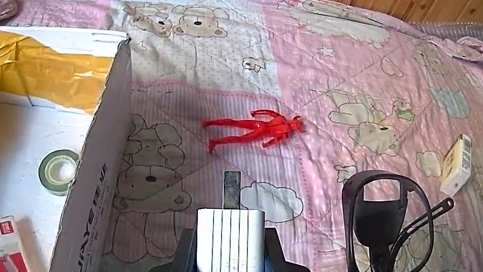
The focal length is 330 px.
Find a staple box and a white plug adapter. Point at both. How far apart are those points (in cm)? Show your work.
Staple box: pixel (7, 256), depth ≈ 23.6 cm
White plug adapter: pixel (229, 269), depth ≈ 10.1 cm
Difference in the image plane ≈ 20.3 cm
Depth difference = 23.6 - 10.1 = 13.5 cm
Distance = √(difference in the image plane² + depth difference²) = √(20.3² + 13.5²) = 24.4 cm
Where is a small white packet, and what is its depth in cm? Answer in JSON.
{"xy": [457, 164], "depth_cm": 36.6}
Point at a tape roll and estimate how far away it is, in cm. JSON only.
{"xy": [58, 167], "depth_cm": 30.7}
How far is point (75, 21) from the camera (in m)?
0.435
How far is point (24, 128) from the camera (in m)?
0.327
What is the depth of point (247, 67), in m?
0.440
